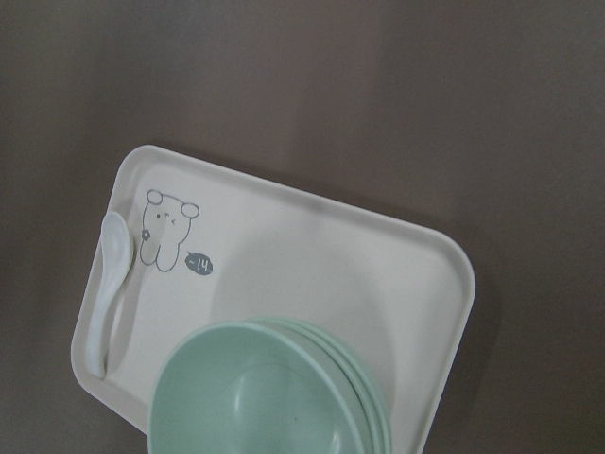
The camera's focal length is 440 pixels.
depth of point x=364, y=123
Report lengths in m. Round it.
0.30 metres
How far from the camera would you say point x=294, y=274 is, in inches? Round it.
12 inches
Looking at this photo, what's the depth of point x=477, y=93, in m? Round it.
0.27 metres
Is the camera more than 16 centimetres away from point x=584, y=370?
yep
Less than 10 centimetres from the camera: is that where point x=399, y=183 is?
nope
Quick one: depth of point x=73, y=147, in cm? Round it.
43 centimetres
